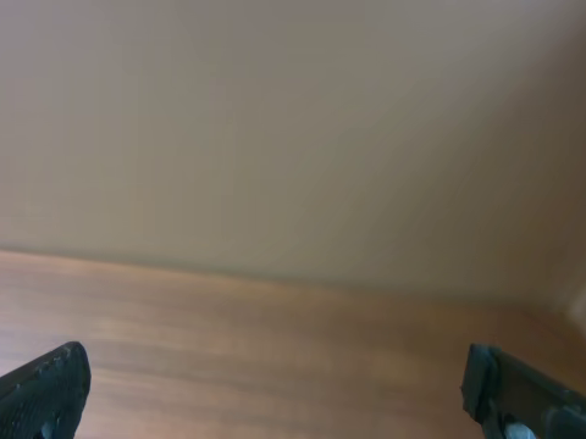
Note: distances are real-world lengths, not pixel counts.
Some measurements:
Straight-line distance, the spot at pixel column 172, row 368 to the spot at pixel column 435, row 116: 52.8cm.
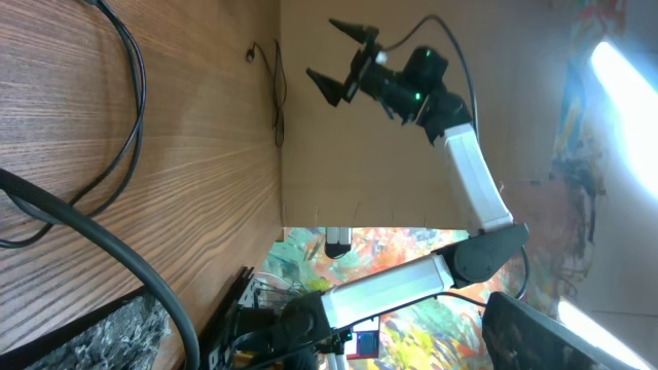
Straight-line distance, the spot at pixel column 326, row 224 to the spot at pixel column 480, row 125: 52.3cm.
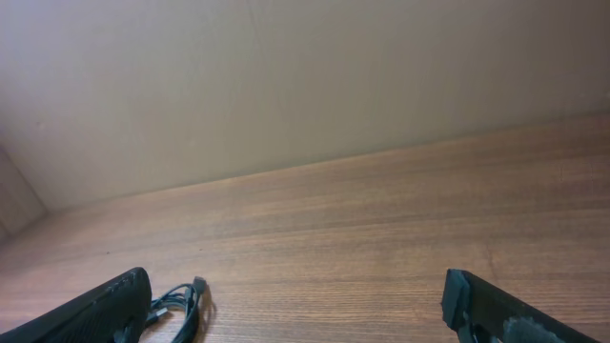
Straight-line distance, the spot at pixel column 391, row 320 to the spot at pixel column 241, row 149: 50.4cm.
